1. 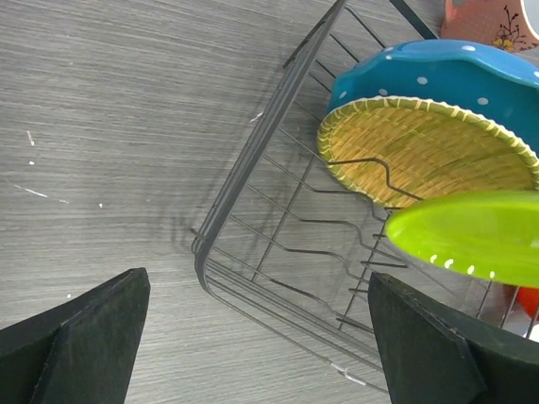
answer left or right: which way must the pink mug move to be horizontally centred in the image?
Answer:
left
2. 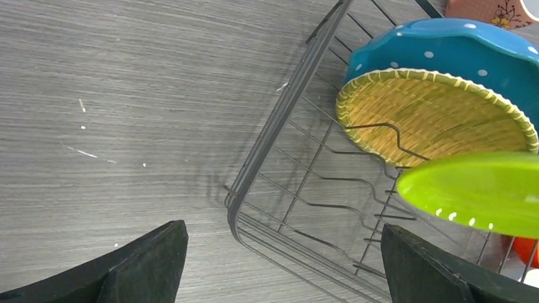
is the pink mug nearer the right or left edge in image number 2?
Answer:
right
